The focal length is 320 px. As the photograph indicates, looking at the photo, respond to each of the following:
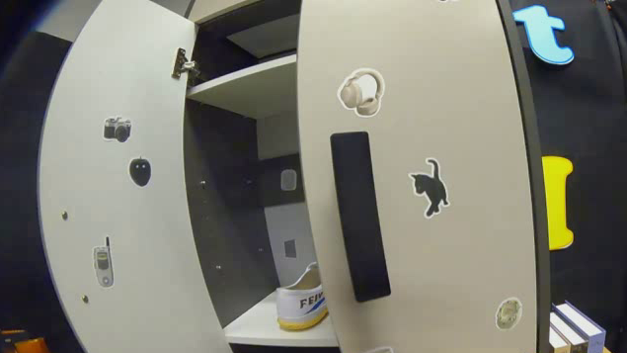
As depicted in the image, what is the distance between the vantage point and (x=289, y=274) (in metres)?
0.71

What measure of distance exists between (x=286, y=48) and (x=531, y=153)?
0.62 metres

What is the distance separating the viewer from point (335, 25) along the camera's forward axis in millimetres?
296

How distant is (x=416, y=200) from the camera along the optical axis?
292 millimetres

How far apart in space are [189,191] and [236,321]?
0.855ft

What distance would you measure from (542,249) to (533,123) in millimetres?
183

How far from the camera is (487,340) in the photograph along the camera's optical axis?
11.16 inches

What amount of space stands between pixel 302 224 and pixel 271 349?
1.037ft

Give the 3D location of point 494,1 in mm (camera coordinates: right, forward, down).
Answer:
(210, 326, -293)

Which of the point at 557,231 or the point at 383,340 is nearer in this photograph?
the point at 383,340

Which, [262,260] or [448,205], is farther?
[262,260]

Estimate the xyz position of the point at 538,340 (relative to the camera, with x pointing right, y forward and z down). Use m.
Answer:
(0.286, 0.287, 0.254)

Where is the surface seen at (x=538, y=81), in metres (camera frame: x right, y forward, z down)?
(0.620, 0.721, -0.355)

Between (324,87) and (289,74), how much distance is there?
249mm

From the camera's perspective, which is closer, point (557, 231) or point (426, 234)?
point (426, 234)

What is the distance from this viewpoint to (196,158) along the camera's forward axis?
1.742ft

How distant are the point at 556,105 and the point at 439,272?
2.583ft

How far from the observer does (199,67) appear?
1.769 feet

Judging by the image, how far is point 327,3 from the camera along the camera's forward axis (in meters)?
0.30

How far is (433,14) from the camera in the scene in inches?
12.42

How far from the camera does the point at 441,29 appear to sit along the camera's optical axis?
31.4 centimetres
